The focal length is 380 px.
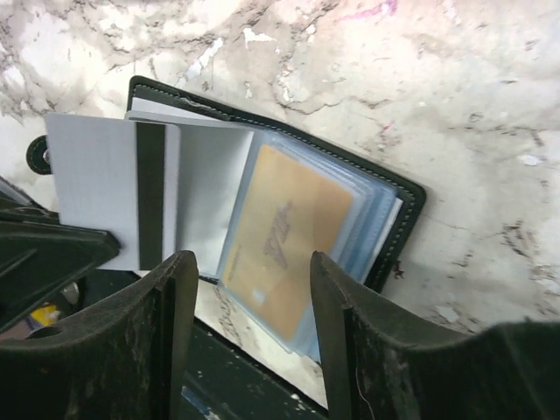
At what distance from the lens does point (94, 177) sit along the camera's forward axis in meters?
0.164

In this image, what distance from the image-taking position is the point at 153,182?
0.171 metres

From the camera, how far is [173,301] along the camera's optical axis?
0.351 feet

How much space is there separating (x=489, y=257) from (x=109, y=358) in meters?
0.135

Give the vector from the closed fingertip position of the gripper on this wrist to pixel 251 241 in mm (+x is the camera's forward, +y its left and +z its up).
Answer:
(47, 4, 3)

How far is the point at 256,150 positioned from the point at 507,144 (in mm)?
105

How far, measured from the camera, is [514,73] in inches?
5.12

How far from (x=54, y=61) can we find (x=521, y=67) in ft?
1.038

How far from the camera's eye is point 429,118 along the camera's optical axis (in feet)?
0.486

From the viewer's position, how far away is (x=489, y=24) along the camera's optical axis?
13.1cm

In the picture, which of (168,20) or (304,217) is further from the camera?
(168,20)

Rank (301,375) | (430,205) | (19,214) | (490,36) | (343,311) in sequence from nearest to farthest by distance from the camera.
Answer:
(343,311) < (490,36) < (430,205) < (19,214) < (301,375)

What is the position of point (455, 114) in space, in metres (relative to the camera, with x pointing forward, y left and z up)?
(0.143, -0.065, 0.035)

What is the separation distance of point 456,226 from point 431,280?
2.5 centimetres

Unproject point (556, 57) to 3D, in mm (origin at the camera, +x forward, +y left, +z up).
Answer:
(123, -88, 49)

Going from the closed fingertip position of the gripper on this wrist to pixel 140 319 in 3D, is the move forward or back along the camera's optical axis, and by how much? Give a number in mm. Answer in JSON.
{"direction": "back", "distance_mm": 67}

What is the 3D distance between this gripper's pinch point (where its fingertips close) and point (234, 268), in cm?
6.1

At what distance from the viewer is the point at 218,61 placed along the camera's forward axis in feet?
0.658

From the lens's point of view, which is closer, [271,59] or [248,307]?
[271,59]

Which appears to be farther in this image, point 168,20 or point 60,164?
point 168,20

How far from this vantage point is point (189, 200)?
195mm

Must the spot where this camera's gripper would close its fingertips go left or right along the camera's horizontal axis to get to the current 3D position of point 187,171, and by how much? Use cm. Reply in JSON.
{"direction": "left", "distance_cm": 3.5}

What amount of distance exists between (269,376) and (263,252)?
85 mm

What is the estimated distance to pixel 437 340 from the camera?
0.206 feet

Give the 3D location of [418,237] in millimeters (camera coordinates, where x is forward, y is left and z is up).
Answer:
(159, -57, -11)

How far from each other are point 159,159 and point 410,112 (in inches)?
4.20

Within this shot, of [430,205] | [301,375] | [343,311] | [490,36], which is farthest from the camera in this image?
[301,375]
